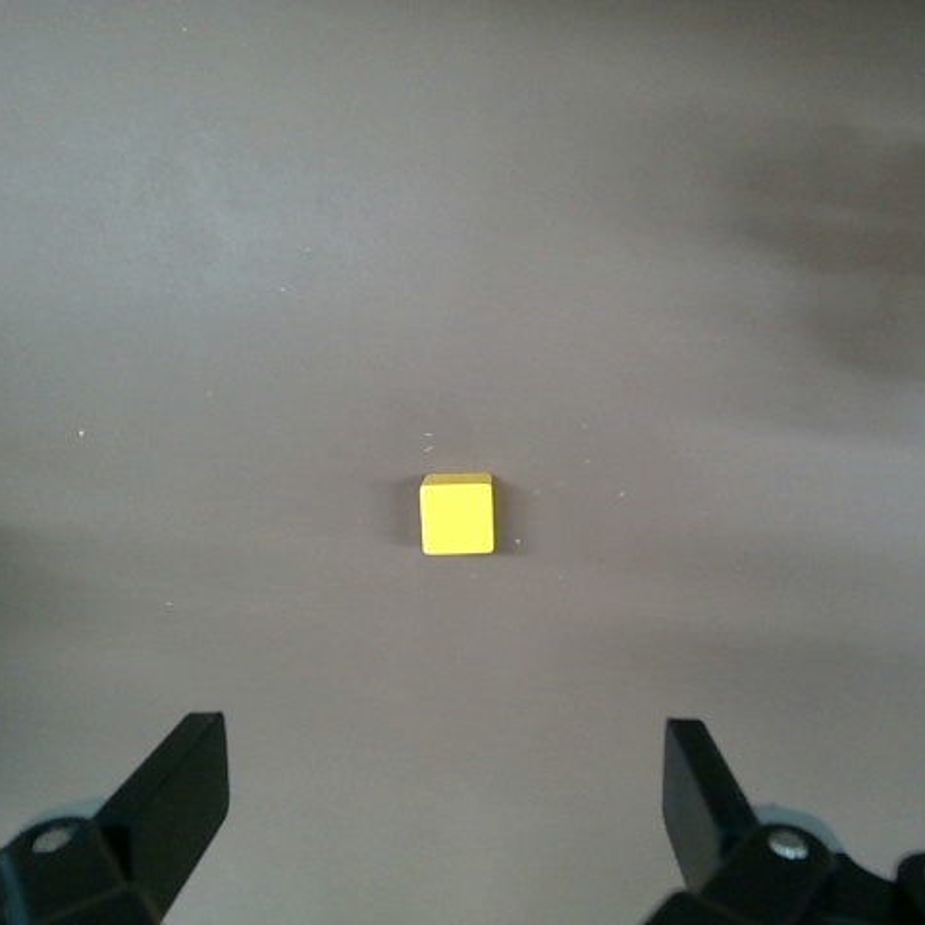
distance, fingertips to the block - 352 millimeters
